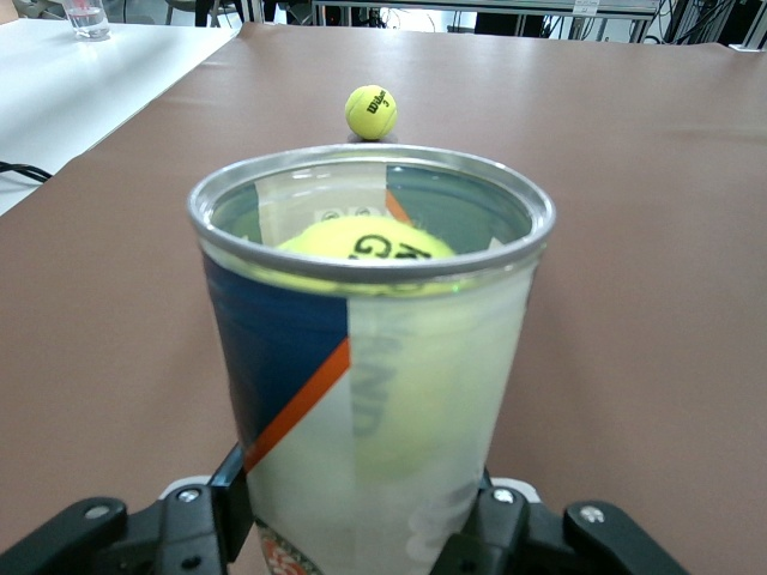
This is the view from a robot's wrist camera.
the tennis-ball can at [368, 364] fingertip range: 9.4 centimetres.
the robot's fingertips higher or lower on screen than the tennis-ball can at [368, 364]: Lower.
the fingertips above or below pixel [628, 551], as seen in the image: Above.
